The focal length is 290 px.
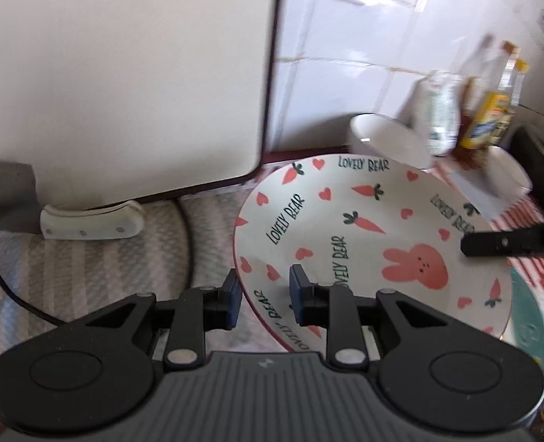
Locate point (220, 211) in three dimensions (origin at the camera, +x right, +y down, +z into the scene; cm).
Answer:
(-5.2, -1.0, 28.6)

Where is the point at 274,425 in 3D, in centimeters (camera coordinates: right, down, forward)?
(0.1, 3.8, 4.3)

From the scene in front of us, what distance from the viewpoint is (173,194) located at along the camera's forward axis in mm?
279

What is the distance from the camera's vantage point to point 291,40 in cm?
24.4

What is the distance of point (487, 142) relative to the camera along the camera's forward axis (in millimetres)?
475

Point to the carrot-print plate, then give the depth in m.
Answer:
(361, 235), 0.203 m

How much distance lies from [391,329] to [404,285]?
11.7cm

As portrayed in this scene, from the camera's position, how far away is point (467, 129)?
16.81 inches

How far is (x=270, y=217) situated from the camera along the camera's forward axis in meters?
0.19

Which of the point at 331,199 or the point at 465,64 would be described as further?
the point at 465,64

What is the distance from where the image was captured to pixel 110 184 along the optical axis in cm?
23.5

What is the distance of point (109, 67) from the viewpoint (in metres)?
0.16

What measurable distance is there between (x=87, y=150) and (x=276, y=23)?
0.627 feet

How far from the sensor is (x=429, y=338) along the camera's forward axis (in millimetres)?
65

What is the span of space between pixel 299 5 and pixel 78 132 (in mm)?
230

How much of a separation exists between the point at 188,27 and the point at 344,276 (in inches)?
8.18

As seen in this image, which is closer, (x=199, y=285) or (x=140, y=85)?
(x=140, y=85)

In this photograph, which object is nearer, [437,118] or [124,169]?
[124,169]
